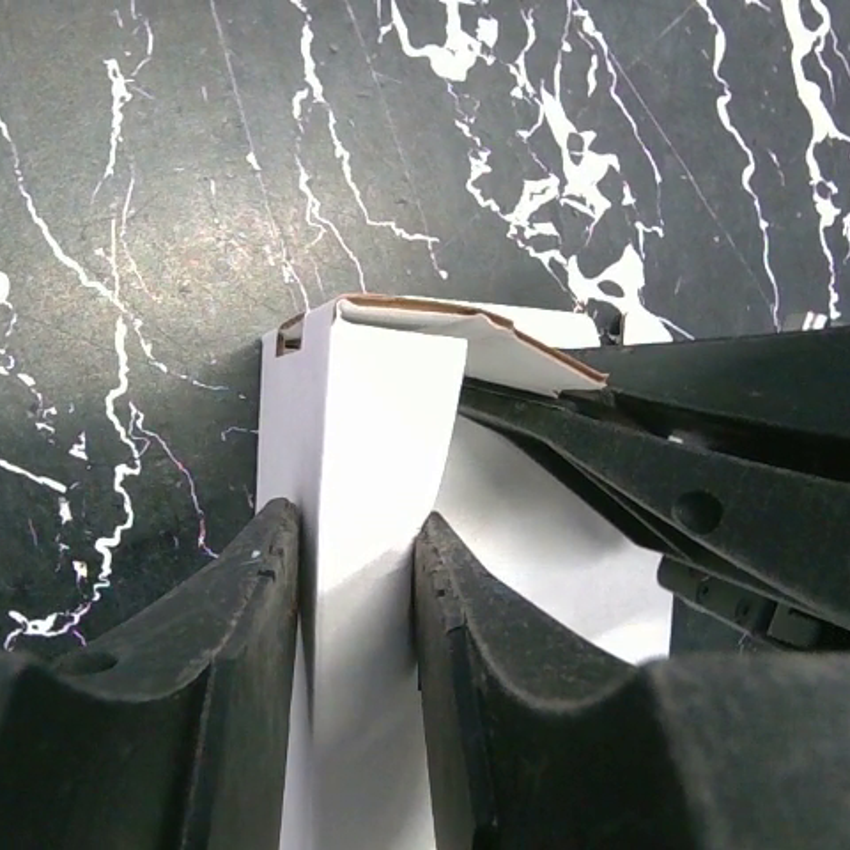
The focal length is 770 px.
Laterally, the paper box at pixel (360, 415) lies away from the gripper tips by 1 millimetre to the right.
